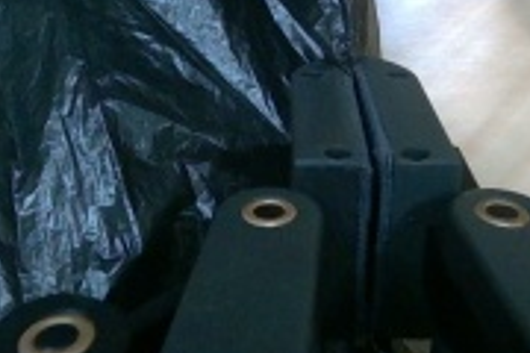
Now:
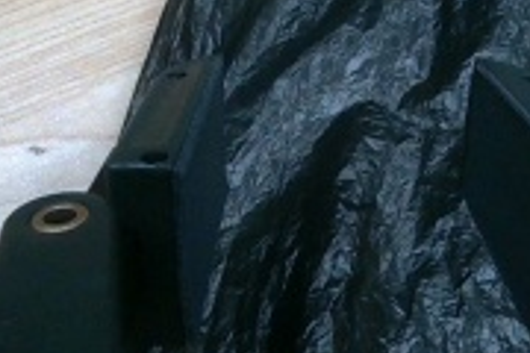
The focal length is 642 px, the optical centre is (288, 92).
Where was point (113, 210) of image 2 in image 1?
on the gripper
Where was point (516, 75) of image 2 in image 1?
on the gripper
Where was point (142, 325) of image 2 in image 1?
on the gripper
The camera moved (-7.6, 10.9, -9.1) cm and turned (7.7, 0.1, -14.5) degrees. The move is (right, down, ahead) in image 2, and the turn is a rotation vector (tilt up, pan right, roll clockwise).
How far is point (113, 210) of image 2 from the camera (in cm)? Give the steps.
Same point in image 1: it moves with the camera, so can't triangulate
Estimated depth ≈ 7.4 cm
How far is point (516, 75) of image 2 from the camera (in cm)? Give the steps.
Same point in image 1: it moves with the camera, so can't triangulate
Estimated depth ≈ 9.4 cm
